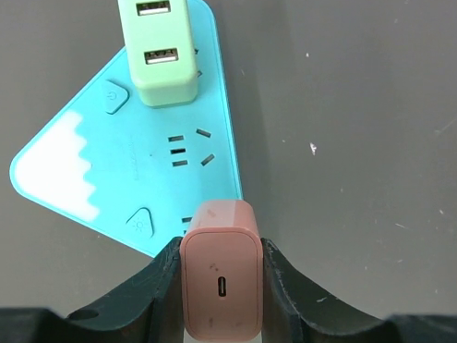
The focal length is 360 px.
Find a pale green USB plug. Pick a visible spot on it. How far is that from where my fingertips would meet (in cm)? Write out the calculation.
Where the fingertips would meet: at (223, 247), depth ≈ 14.9 cm
Pale green USB plug: at (153, 6), depth ≈ 13.5 cm
Ahead = object depth - fingertip depth = 13.5 - 14.9 = -1.4 cm
Right of the fingertips ≈ -2.6 cm
Down from the fingertips ≈ -9.3 cm
Distance = √(ahead² + right² + down²) = √((-1.4)² + (-2.6)² + (-9.3)²) = 9.8 cm
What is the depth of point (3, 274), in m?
0.250
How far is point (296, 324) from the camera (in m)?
0.072
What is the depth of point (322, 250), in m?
0.210
